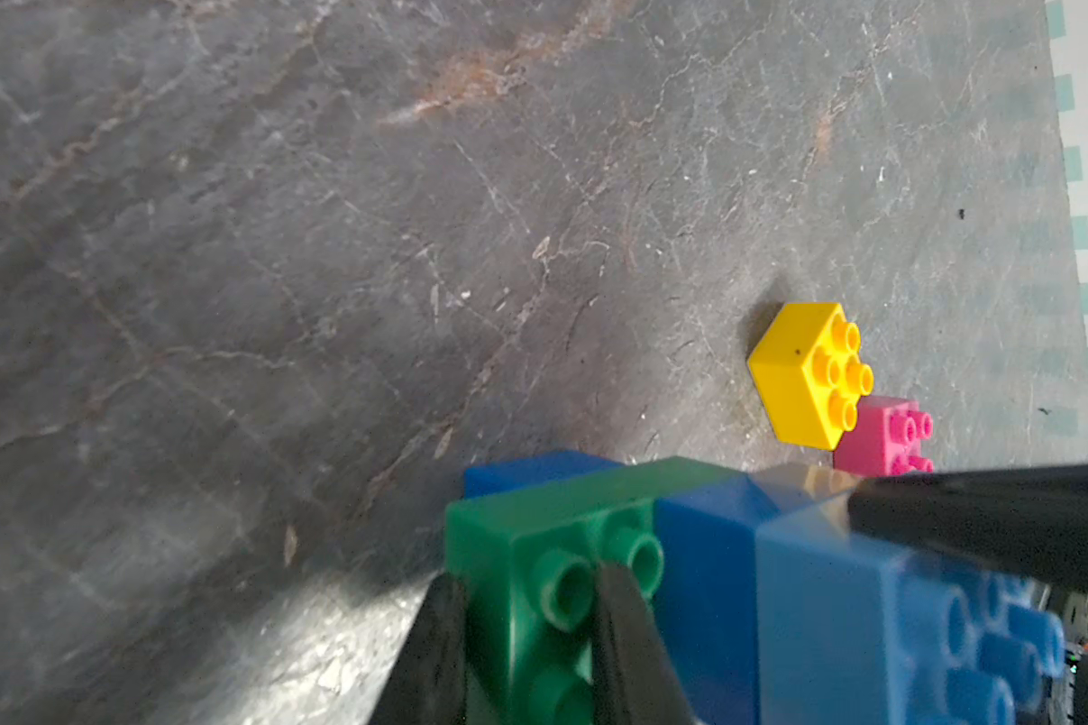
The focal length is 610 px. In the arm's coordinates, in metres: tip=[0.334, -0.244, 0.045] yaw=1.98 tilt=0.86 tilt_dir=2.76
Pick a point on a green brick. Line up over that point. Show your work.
Green brick: at (529, 541)
Where the gripper would land: (522, 614)
Error right in the picture ≈ -0.003 m
Error up in the picture ≈ 0.012 m
Picture right, in the arm's axes = (cos(yaw), sin(yaw)) = (cos(1.98), sin(1.98)) = (-0.398, 0.917)
Picture up, in the arm's axes = (-sin(yaw), cos(yaw)) = (-0.917, -0.398)
Move = error right × picture right + error up × picture up = -0.003 × (-0.398, 0.917) + 0.012 × (-0.917, -0.398) = (-0.010, -0.008) m
Goal = tip + move = (0.334, -0.244) + (-0.010, -0.008) = (0.324, -0.252) m
Distance to move = √((-0.010)² + (-0.008)²) = 0.013 m
Lined up before the move (within 0.02 m)? 0.013 < 0.02, so yes
